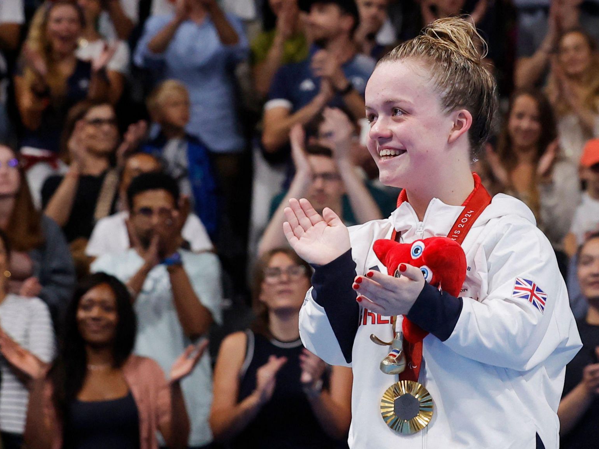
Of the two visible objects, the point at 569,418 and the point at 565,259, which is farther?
the point at 565,259

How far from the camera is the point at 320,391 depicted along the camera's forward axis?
31.1 ft

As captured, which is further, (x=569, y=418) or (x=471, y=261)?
(x=569, y=418)

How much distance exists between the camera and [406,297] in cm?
375

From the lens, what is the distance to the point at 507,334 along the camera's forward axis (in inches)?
152

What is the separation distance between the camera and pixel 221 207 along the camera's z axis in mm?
13110

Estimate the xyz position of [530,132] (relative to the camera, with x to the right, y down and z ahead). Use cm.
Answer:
(150, -60, 1221)

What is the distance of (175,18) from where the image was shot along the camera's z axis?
13.5m

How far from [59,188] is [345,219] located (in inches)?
78.3

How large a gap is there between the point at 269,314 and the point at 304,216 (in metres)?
5.95

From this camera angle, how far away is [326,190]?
11731 mm

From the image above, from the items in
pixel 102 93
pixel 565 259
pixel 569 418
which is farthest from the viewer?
pixel 102 93

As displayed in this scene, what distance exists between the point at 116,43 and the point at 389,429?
1022cm

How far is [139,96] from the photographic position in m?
14.4

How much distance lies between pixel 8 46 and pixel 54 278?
4218 millimetres

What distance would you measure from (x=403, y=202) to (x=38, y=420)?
18.4 ft

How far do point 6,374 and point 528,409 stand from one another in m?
6.46

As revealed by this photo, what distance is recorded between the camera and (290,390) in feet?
31.7

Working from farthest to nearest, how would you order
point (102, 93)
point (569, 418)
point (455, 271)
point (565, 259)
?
point (102, 93) > point (565, 259) > point (569, 418) > point (455, 271)

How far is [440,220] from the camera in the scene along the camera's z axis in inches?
170

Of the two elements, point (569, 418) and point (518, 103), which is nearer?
point (569, 418)

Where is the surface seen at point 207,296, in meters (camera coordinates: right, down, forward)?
(-0.55, 0.43, 11.15)

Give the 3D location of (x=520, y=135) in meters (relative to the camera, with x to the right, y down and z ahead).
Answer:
(1.43, -0.58, 12.21)
